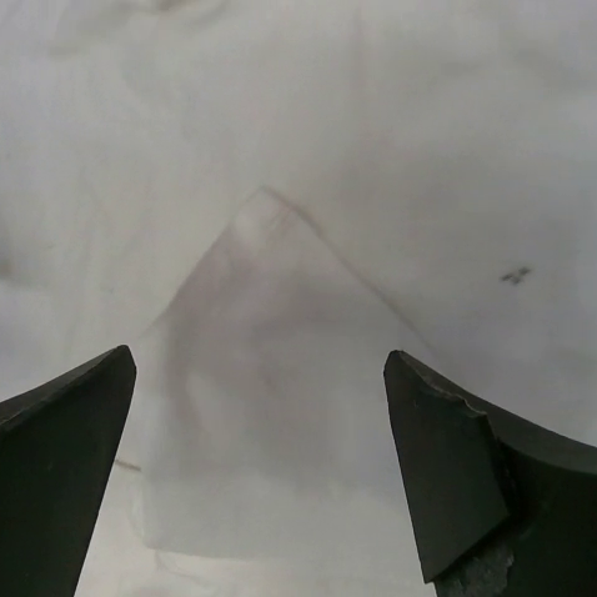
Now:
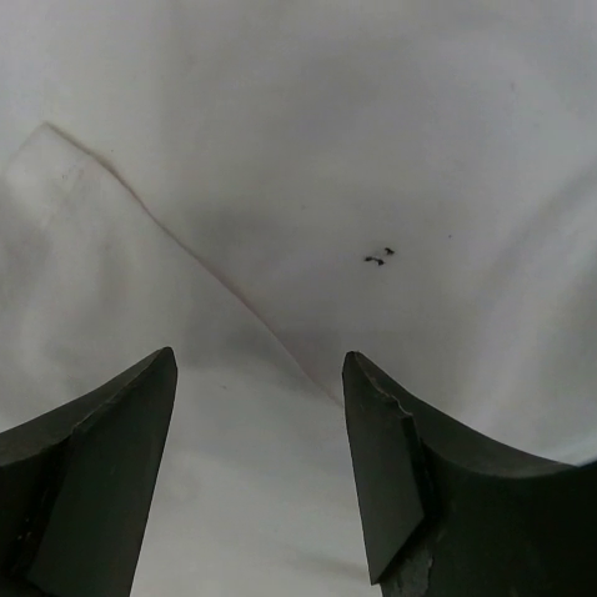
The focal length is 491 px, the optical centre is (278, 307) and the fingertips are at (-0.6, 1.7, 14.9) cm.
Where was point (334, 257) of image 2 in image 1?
[476, 278]
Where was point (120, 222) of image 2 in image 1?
[307, 255]
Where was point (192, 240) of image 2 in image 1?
[362, 267]
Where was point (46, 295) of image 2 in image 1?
[250, 307]
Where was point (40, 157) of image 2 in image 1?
[256, 209]
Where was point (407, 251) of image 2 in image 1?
[539, 270]
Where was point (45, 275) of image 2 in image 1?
[251, 292]
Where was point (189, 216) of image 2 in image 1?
[361, 249]
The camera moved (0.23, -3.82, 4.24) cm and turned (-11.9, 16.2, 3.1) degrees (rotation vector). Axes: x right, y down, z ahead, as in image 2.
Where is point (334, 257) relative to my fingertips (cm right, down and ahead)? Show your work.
In image 1: (476, 278)
Lens distortion: small
Corrected for the turn = (476, 278) rotated by (11.9, -16.2, -3.1) degrees = (327, 171)
Parallax in y = 171 − 257 = -86 px
Pixels from centre = 171 − 307 = -136 px
Depth = (focal length × move down − pixels from centre × move ahead) ÷ parallax = (491 × (-3.82) − (-136) × 4.24) ÷ (-86) = (-1875.62 − (-576.64)) ÷ (-86) = -1298.98 ÷ (-86) = 15.1 cm
Right of the camera = (x − centre x) × depth ÷ focal length = (334 − 278) × 15.1 ÷ 491 = 1.7 cm
Down from the camera = (y − centre y) × depth ÷ focal length = (257 − 307) × 15.1 ÷ 491 = -1.5 cm
Offset = (right, down, depth) − fingertips = (1.7, -1.5, 15.1) − (-0.6, 1.7, 14.9) = (2.3, -3.2, 0.2) cm
Between the fingers? no
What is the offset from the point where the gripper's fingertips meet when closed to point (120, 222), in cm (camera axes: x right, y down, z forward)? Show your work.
In image 1: (307, 255)
Lens distortion: small
Corrected for the turn = (307, 255) rotated by (11.9, -16.2, -3.1) degrees = (158, 147)
Parallax in y = 147 − 222 = -75 px
Pixels from centre = 147 − 307 = -160 px
Depth = (focal length × move down − pixels from centre × move ahead) ÷ parallax = (491 × (-3.82) − (-160) × 4.24) ÷ (-75) = (-1875.62 − (-678.4)) ÷ (-75) = -1197.22 ÷ (-75) = 16.0 cm
Right of the camera = (x − centre x) × depth ÷ focal length = (120 − 278) × 16.0 ÷ 491 = -5.1 cm
Down from the camera = (y − centre y) × depth ÷ focal length = (222 − 307) × 16.0 ÷ 491 = -2.8 cm
Offset = (right, down, depth) − fingertips = (-5.1, -2.8, 16.0) − (-0.6, 1.7, 14.9) = (-4.5, -4.5, 1.1) cm
Between the fingers? no
